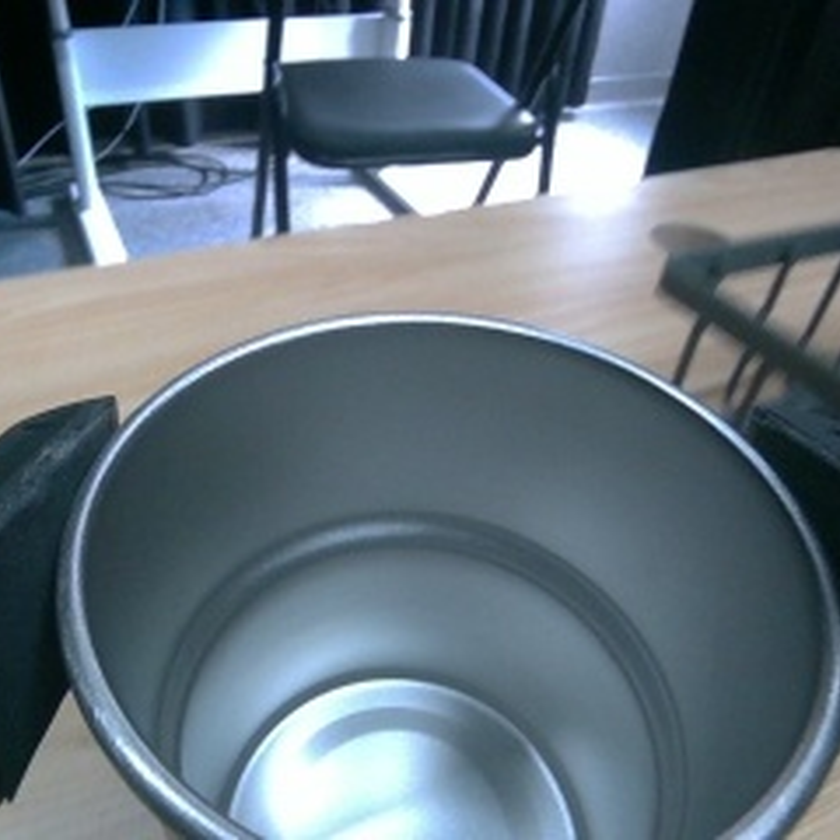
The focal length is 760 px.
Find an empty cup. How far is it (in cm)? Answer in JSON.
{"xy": [439, 698], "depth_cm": 11.5}
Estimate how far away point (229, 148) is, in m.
2.107
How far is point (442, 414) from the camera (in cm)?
10.4
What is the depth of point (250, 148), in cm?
211.4
